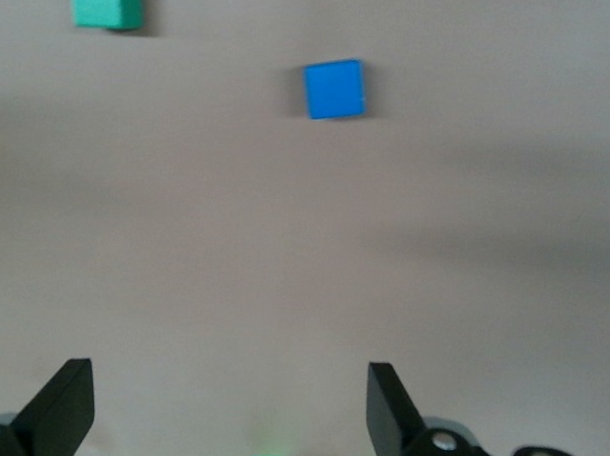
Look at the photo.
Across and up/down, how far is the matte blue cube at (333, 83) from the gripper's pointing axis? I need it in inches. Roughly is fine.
Move the gripper 3 inches right and 5 inches up.
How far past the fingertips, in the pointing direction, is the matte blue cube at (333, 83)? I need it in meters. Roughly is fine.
Looks like 0.28 meters.
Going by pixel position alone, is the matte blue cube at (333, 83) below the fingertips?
No.
